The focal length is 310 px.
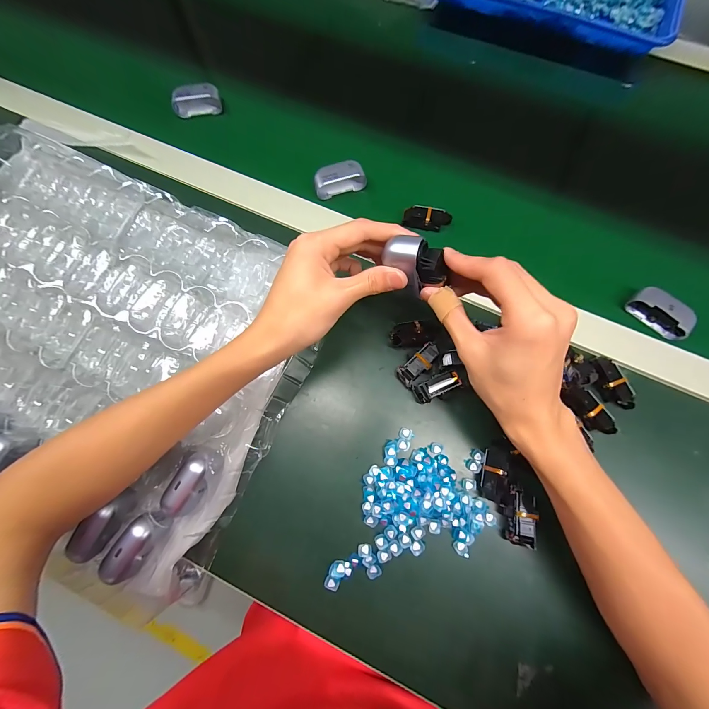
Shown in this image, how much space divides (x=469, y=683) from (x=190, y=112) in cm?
69.7

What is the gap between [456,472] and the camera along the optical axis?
0.987ft

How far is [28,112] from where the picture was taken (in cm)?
42.6

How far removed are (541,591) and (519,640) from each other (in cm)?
4.4

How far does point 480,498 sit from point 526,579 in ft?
0.257

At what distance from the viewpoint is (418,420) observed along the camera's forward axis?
12.39 inches

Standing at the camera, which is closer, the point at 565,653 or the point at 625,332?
the point at 565,653

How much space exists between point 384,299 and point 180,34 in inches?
34.04

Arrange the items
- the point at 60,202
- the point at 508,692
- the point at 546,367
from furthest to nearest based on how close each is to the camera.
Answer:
the point at 60,202
the point at 508,692
the point at 546,367

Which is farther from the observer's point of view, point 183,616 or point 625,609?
point 183,616

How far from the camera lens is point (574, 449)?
0.735 feet

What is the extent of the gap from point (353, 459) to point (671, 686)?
26.5 centimetres

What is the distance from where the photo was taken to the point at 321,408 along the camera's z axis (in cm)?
32.1

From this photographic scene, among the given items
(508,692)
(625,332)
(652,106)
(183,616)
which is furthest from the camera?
(183,616)

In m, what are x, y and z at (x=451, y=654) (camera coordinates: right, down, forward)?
(0.082, 0.253, 0.263)

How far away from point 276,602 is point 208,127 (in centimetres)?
81.2

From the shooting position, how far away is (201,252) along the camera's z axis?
35.8 centimetres

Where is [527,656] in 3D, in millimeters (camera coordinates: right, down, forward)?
(148, 257, 266)

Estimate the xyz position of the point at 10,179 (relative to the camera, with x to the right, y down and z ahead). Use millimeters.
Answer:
(-416, -212, 377)

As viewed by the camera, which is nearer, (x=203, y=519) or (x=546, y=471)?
(x=546, y=471)

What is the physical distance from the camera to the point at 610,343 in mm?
348

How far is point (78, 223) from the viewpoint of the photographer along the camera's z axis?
0.368 metres

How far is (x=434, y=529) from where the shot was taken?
288 millimetres
